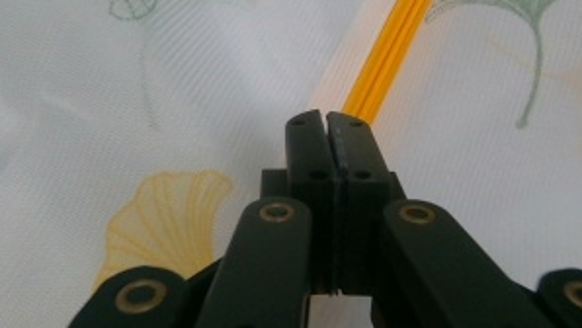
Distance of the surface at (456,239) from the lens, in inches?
2.4 in
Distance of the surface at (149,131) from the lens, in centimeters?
10.8 cm
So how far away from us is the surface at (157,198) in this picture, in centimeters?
10.3 cm
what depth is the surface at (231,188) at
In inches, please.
4.2 in
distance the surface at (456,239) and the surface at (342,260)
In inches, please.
0.9 in
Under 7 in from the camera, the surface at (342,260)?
yes
